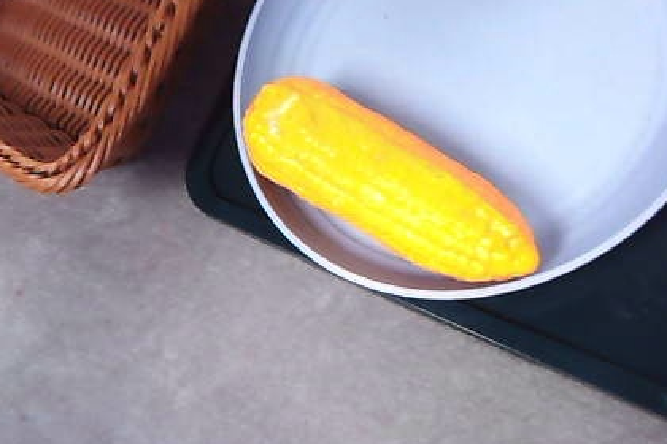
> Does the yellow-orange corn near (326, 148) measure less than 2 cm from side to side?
no
